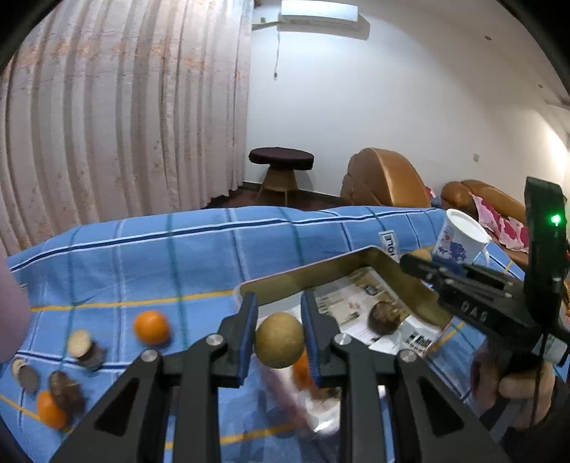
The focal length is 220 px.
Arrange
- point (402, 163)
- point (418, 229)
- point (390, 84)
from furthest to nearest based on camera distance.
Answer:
point (390, 84) > point (402, 163) > point (418, 229)

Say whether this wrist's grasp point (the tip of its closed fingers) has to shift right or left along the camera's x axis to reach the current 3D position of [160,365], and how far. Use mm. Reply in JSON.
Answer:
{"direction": "left", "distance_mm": 42}

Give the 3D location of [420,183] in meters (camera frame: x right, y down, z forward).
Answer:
(0.842, -0.359, 1.056)

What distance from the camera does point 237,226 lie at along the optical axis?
0.865ft

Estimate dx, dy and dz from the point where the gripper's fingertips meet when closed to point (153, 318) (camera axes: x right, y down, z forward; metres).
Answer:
(-0.116, 0.034, 0.040)

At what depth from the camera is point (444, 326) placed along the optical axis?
185 mm

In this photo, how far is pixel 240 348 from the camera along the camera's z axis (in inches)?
2.94

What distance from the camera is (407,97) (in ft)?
5.462

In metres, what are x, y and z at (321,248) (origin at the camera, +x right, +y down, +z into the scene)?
(0.057, 0.006, 0.284)

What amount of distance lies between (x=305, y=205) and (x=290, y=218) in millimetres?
1979

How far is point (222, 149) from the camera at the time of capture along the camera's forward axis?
5.950 feet

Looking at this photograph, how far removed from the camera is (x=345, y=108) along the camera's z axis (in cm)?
191.5

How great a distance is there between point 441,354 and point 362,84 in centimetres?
247.2

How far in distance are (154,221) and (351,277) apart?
10.69 inches

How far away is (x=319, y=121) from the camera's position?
6.734ft

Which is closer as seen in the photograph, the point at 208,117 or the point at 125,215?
the point at 125,215

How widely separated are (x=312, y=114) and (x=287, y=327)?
7.959 ft

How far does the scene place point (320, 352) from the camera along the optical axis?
0.240 ft

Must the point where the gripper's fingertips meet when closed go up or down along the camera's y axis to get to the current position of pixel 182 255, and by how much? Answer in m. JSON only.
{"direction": "up", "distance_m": 0.021}

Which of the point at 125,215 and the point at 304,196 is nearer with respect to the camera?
the point at 125,215

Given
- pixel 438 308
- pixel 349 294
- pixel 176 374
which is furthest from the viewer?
pixel 349 294

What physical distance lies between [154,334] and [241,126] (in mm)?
2314

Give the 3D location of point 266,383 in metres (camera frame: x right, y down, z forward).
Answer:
(-0.010, 0.120, 0.160)

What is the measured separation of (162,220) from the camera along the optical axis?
0.251 metres

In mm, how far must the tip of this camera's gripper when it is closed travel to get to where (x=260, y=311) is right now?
104

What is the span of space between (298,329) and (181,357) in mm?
54

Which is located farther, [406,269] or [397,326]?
[397,326]
